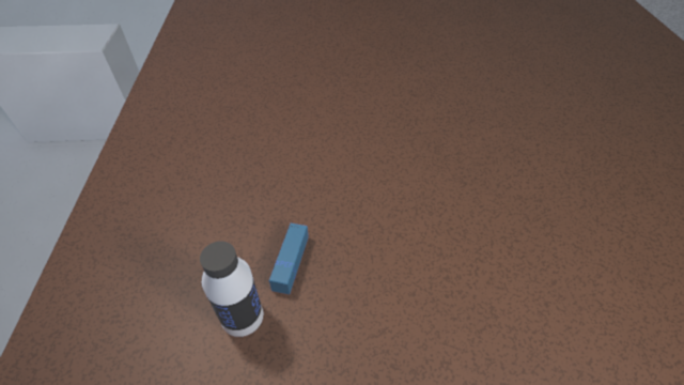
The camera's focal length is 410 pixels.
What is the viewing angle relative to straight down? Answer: ~42 deg
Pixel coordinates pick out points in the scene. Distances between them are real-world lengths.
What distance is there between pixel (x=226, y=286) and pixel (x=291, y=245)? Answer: ~0.12 meters
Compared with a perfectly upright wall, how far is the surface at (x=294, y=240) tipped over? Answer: ~89 deg
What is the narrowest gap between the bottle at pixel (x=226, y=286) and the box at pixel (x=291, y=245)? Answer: ~0.02 meters
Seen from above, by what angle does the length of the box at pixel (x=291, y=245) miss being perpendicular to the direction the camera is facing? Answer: ~78 deg
